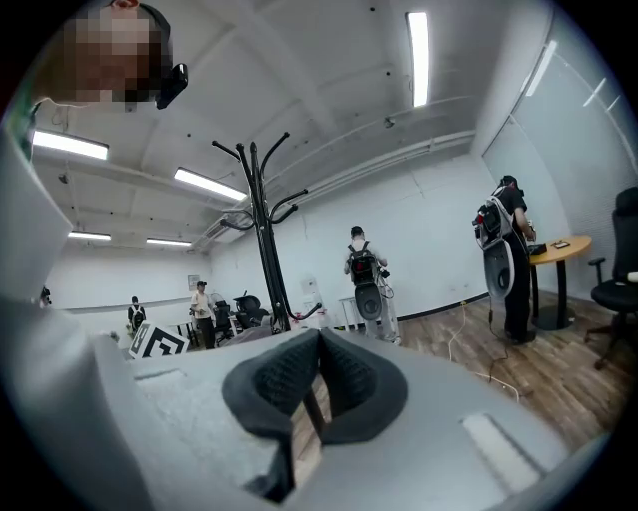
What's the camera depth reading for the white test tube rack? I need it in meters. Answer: I can't see the white test tube rack here.
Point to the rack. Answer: (264, 239)
